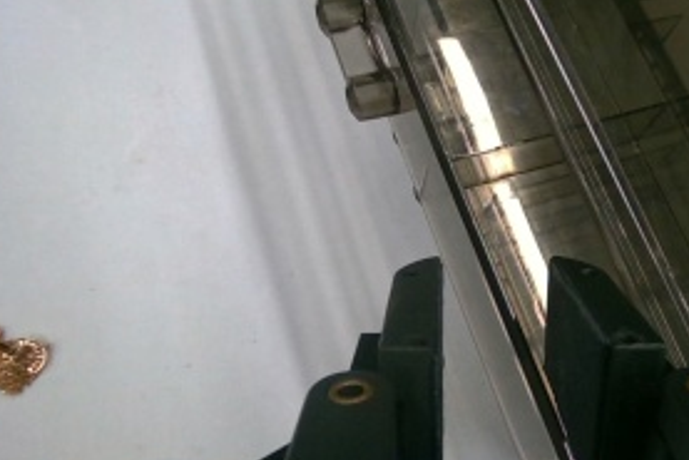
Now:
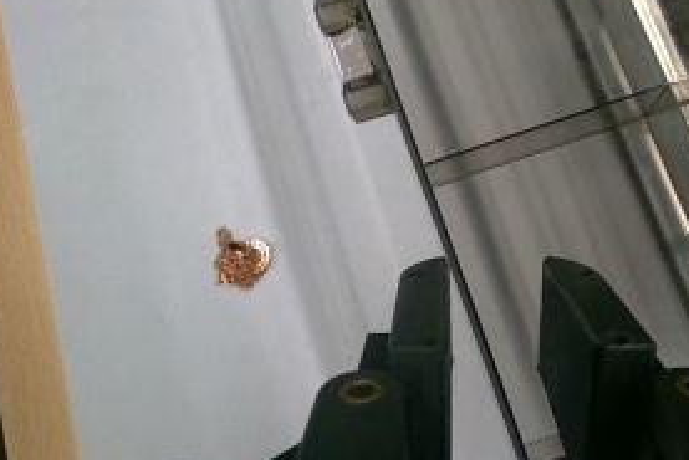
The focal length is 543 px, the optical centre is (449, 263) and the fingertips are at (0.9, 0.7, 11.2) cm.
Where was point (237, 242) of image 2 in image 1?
[8, 342]
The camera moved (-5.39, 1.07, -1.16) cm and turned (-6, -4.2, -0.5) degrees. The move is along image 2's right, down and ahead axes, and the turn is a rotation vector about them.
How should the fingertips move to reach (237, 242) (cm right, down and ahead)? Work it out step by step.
Match in image 1: (8, 342)
Lens distortion: small
With the camera's turn undone = (8, 342) rotated by (6, 4.2, 0.5) degrees = (74, 278)
Parallax in x = 74 − 237 = -163 px
Pixels from centre = 74 − 449 = -375 px
Depth = (focal length × move right − pixels from centre × move ahead) / parallax = (543 × (-5.39) − (-375) × (-1.16)) / (-163) = (-2926.77 − 435) / (-163) = -3361.77 / (-163) = 20.6 cm
Right of the camera = (x − centre x) × depth / focal length = (237 − 449) × 20.6 / 543 = -8.0 cm
Down from the camera = (y − centre y) × depth / focal length = (242 − 263) × 20.6 / 543 = -0.8 cm
From the fingertips = (right, down, depth) − fingertips = (-8.0, -0.8, 20.6) − (0.9, 0.7, 11.2) = (-8.9, -1.5, 9.4) cm
Between the fingers? no
